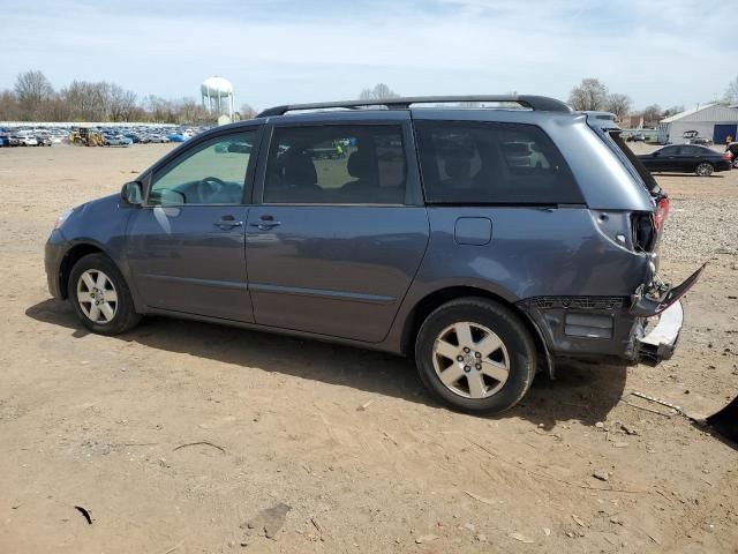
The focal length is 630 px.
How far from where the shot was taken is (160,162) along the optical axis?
5070 mm

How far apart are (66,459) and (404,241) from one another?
7.54ft

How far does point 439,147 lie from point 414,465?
1.95m

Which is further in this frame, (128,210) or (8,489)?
(128,210)

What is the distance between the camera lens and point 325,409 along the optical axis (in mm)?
4059

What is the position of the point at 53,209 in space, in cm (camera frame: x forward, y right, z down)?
(1362, -685, -146)

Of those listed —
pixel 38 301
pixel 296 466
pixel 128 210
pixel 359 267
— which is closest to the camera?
pixel 296 466

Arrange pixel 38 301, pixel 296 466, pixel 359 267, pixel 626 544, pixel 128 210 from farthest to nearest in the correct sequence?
pixel 38 301 > pixel 128 210 > pixel 359 267 > pixel 296 466 > pixel 626 544

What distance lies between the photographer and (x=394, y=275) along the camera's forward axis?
402cm

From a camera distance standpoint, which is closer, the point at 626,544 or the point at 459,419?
the point at 626,544

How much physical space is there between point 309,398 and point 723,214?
40.8 feet

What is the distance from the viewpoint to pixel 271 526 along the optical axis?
2881 mm

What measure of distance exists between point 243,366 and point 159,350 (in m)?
0.83

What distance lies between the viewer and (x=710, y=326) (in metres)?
5.53

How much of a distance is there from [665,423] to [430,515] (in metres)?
1.80

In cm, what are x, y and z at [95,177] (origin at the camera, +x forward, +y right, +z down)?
(2506, -1094, -398)

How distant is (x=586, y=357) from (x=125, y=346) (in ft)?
11.8

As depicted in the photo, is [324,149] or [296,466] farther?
[324,149]

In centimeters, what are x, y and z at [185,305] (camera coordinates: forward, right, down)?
(496, -145, 22)

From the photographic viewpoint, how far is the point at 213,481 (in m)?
3.23

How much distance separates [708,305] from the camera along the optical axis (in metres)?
6.11

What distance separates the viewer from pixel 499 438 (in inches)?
145

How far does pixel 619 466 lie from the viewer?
3.38 meters
